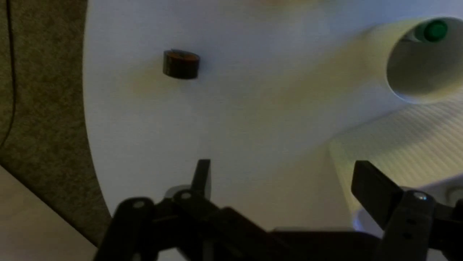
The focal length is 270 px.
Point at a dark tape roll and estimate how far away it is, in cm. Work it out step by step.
Location: (181, 68)
Edge pixels: (163, 62), (198, 66)
Apparent size = sqrt((198 - 163)^2 + (66 - 62)^2) = 35 px
Real size ≈ 4.6 cm
Depth = focal length * real size / apparent size = 270 * 4.6 / 35 = 35.5 cm
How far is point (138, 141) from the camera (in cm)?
45.7
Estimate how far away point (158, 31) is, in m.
0.370
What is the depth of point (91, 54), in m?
0.396
